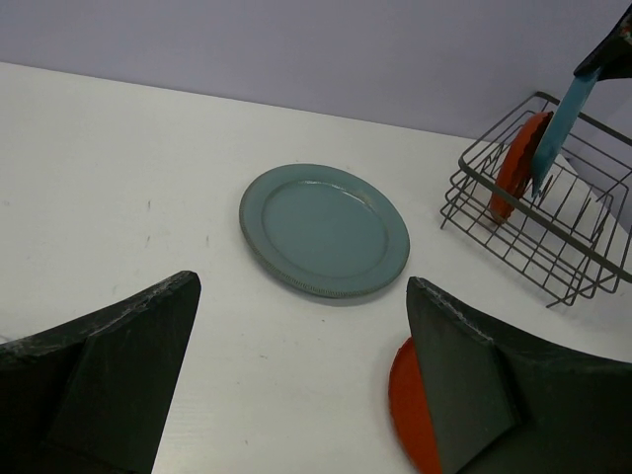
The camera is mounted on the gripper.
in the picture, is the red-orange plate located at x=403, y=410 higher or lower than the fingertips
The red-orange plate located at x=403, y=410 is lower in the picture.

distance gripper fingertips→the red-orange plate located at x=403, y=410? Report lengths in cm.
Something like 27.6 centimeters.

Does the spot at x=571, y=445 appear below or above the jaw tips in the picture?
In the picture, the spot at x=571, y=445 is below the jaw tips.

